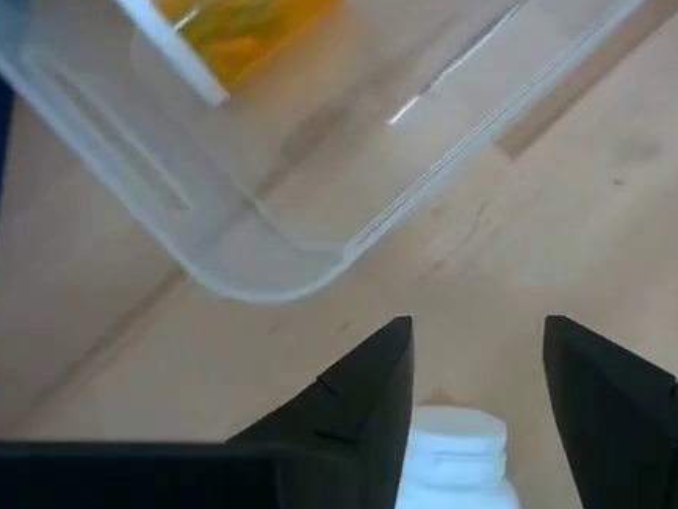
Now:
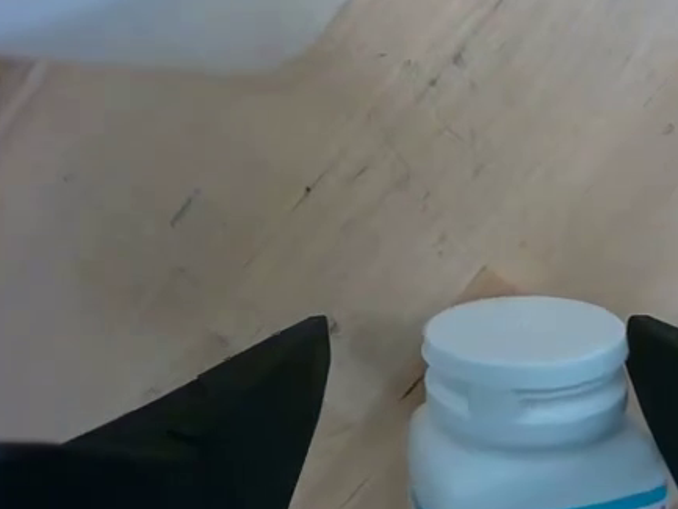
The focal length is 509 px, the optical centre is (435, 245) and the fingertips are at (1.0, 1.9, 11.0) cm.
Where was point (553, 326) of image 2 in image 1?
[465, 427]
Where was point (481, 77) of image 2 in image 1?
[452, 276]
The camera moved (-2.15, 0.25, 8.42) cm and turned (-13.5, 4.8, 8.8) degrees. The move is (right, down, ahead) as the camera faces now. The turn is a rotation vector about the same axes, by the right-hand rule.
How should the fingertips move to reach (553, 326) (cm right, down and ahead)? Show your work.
In image 1: (465, 427)
Lens distortion: small
Corrected for the turn = (465, 427) rotated by (13.5, -4.8, -8.8) degrees = (439, 297)
Shift in x = 439 - 553 = -114 px
Pixels from centre = 439 - 435 = 4 px
Depth = (focal length * move right - pixels from centre * move ahead) / shift = (509 * (-2.15) - 4 * 8.42) / (-114) = (-1094.35 - 33.68) / (-114) = -1128.03 / (-114) = 9.9 cm
Right of the camera = (x - centre x) * depth / focal length = (553 - 435) * 9.9 / 509 = 2.3 cm
Down from the camera = (y - centre y) * depth / focal length = (326 - 245) * 9.9 / 509 = 1.6 cm
From the fingertips = (right, down, depth) - fingertips = (2.3, 1.6, 9.9) - (1.0, 1.9, 11.0) = (1.3, -0.3, -1.1) cm
Between the fingers? yes
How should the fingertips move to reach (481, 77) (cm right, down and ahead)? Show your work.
In image 1: (452, 276)
Lens distortion: small
Corrected for the turn = (452, 276) rotated by (13.5, -4.8, -8.8) degrees = (405, 156)
Shift in y = 156 - 77 = 79 px
Pixels from centre = 156 - 245 = -89 px
Depth = (focal length * move down - pixels from centre * move ahead) / shift = (509 * 0.25 - (-89) * 8.42) / 79 = (127.25 - (-749.38)) / 79 = 876.63 / 79 = 11.1 cm
Right of the camera = (x - centre x) * depth / focal length = (481 - 435) * 11.1 / 509 = 1.0 cm
Down from the camera = (y - centre y) * depth / focal length = (77 - 245) * 11.1 / 509 = -3.7 cm
From the fingertips = (right, down, depth) - fingertips = (1.0, -3.7, 11.1) - (1.0, 1.9, 11.0) = (0.0, -5.6, 0.1) cm
Between the fingers? no
